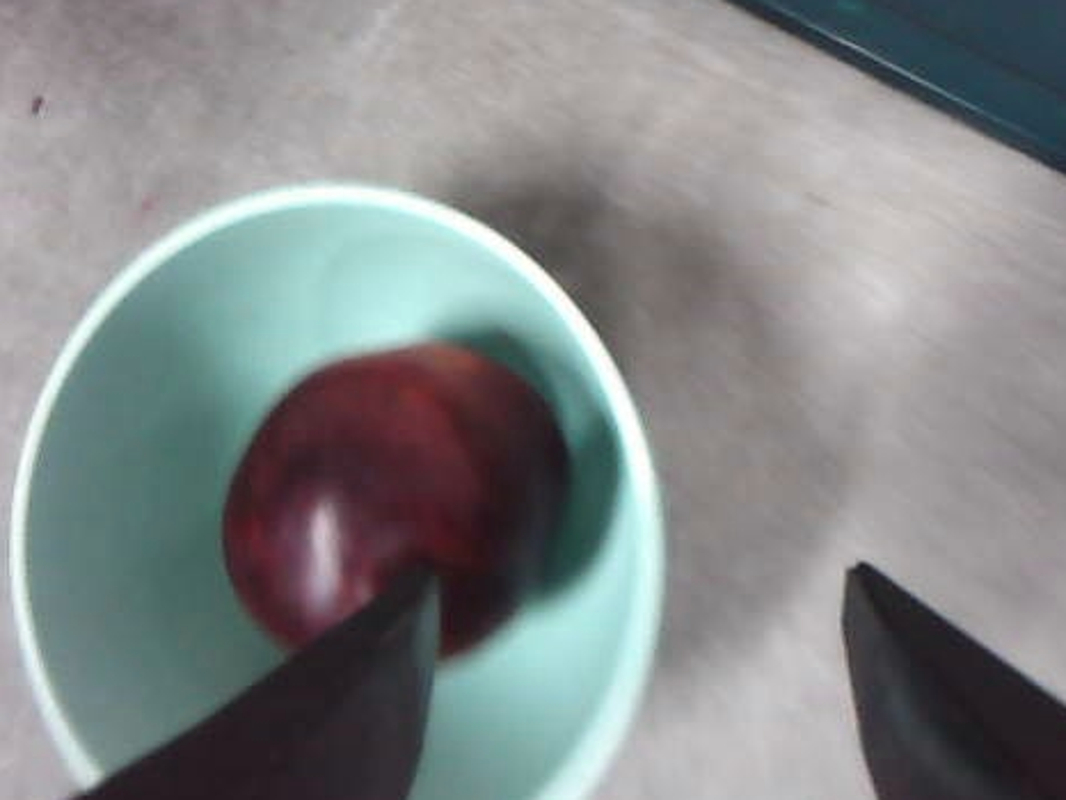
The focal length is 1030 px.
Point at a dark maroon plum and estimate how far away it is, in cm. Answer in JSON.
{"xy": [417, 453], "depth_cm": 17.6}
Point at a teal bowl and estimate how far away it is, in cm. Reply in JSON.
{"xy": [284, 282], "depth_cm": 20.5}
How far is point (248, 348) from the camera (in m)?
0.214
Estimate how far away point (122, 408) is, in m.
0.202
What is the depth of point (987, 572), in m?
0.203
